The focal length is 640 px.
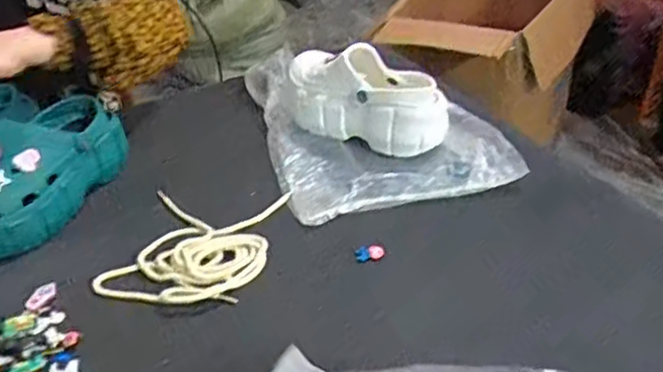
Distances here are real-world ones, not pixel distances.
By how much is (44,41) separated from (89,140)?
140 mm

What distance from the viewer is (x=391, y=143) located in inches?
31.61

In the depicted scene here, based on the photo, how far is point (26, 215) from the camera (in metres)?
0.71

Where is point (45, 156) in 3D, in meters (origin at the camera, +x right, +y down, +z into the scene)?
(-0.325, -0.034, 0.729)

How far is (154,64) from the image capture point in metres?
0.89

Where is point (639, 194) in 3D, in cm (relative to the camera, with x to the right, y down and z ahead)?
(100.0, 2.6, 206.9)

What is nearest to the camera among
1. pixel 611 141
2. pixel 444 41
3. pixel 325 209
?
pixel 325 209

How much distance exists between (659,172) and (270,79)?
1.51 m

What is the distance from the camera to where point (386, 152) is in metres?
0.81

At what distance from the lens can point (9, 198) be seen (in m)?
0.69

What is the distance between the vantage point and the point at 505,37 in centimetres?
152.2

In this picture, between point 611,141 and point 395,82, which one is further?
point 611,141

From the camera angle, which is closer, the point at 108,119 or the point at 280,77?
the point at 108,119

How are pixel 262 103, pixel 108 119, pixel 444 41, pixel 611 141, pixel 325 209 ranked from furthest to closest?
pixel 611 141 → pixel 444 41 → pixel 262 103 → pixel 108 119 → pixel 325 209

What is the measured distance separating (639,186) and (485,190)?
5.107 ft

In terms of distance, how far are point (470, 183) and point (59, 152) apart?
18.76 inches

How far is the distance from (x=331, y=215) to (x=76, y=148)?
0.31m

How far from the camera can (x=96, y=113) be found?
81.7 cm

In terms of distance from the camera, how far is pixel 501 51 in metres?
1.53

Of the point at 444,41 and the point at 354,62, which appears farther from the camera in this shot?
the point at 444,41

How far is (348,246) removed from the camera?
2.248ft

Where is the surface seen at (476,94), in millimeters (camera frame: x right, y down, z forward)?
(318, -200, 1395)

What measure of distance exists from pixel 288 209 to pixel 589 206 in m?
0.36
